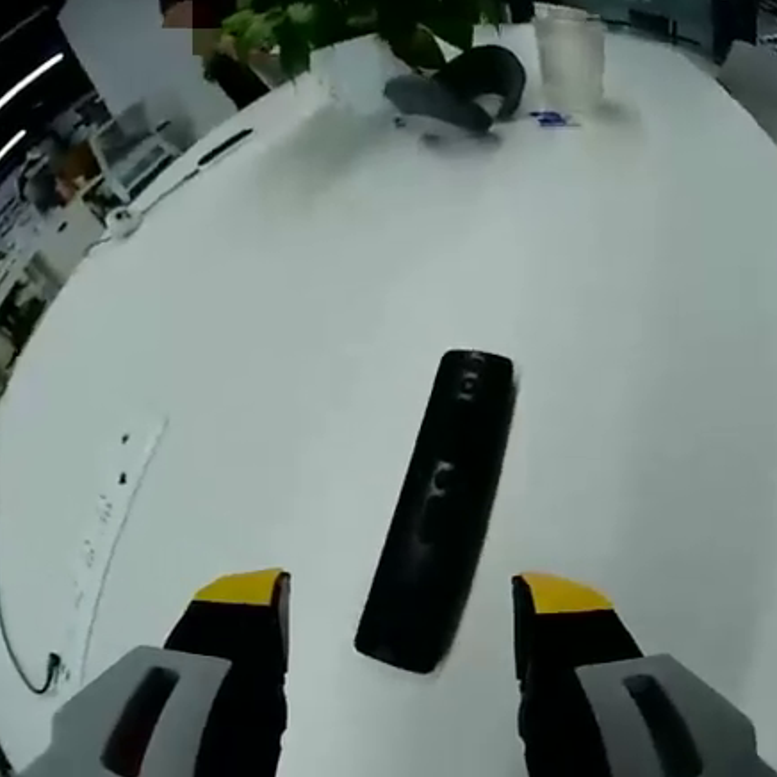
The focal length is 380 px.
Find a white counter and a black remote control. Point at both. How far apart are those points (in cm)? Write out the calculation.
White counter: pixel (672, 391), depth ≈ 16.5 cm
Black remote control: pixel (437, 503), depth ≈ 15.8 cm
Difference in the image plane ≈ 13.8 cm
Depth difference = 16.5 − 15.8 = 0.7 cm
Straight-line distance = √(difference in the image plane² + depth difference²) = √(13.8² + 0.7²) = 13.8 cm
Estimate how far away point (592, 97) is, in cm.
31.3
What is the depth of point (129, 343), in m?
0.30
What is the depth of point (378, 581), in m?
0.15
